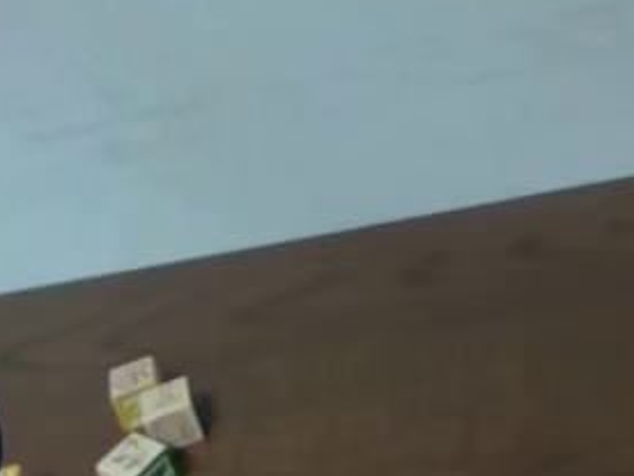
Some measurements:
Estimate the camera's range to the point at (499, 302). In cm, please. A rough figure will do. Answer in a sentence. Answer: Relative to the camera, the point at (499, 302) sits at a depth of 53 centimetres.
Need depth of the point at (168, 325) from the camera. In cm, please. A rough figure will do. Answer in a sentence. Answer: The point at (168, 325) appears at a camera distance of 60 centimetres.
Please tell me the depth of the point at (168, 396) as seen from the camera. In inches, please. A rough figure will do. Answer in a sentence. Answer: In camera coordinates, the point at (168, 396) has a depth of 19 inches.
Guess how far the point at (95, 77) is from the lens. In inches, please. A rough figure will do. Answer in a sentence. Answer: Relative to the camera, the point at (95, 77) sits at a depth of 24 inches.
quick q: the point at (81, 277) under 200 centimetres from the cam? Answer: yes
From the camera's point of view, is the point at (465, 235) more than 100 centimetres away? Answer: no
